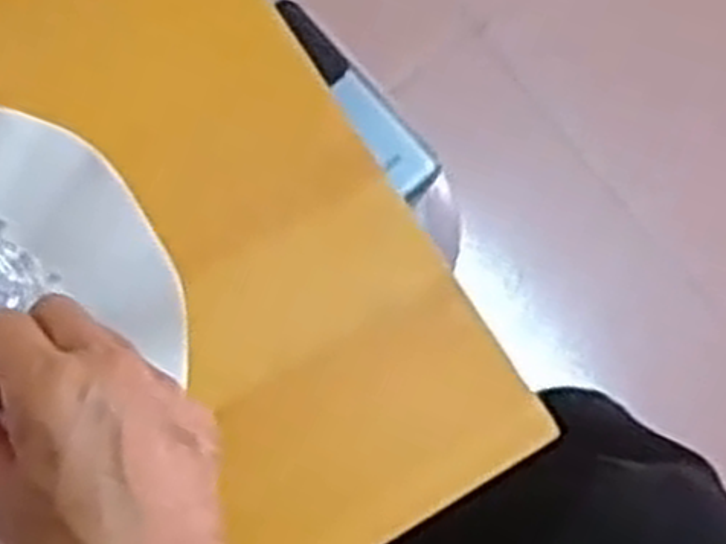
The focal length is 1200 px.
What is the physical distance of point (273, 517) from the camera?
0.453 meters

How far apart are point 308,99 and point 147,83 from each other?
6.5cm

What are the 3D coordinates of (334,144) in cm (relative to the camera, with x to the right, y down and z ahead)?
(-1.2, -5.0, 48.4)

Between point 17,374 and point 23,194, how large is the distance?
4.52 inches

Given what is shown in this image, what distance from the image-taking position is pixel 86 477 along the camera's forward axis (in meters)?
0.336

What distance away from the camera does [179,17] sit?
495 mm

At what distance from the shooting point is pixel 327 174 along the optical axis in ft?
1.577

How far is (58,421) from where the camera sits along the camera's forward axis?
1.114 feet

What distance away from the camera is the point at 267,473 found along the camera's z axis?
1.497 feet

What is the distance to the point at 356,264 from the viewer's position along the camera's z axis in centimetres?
47.6

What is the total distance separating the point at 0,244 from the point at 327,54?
0.287 m

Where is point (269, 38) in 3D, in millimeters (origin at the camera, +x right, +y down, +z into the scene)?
(-39, -93, 496)

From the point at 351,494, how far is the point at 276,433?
0.119 ft

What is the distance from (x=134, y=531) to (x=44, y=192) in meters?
0.159

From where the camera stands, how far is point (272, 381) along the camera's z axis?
465 millimetres

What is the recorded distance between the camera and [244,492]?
0.453m

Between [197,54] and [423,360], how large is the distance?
0.152 m

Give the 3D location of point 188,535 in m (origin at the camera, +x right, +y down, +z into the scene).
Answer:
(-0.050, 0.077, 0.347)
